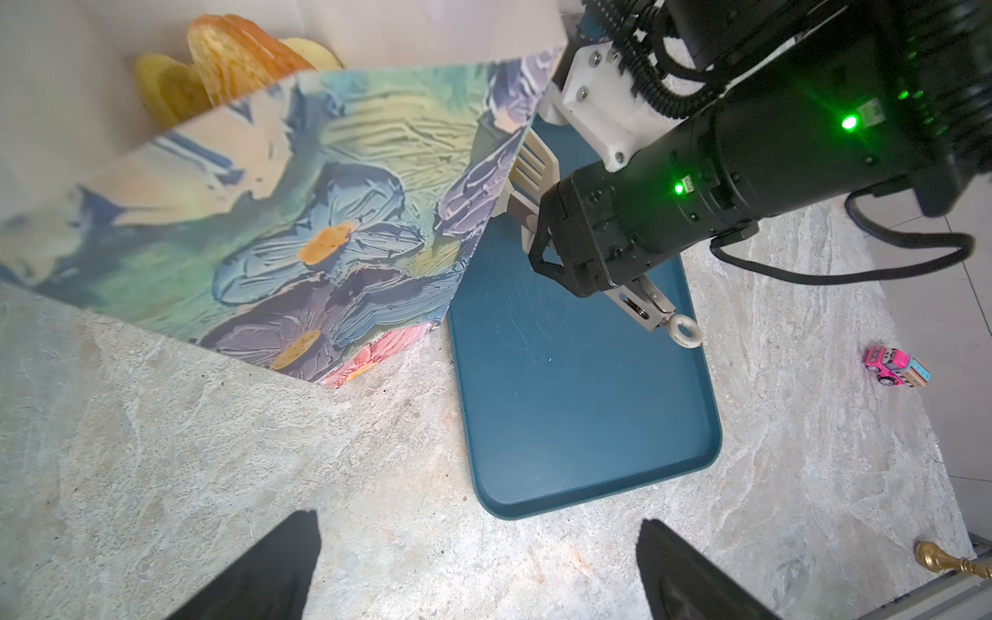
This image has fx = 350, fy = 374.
finger-to-paper bag at [269, 215] gap (centimeters) = 9.1
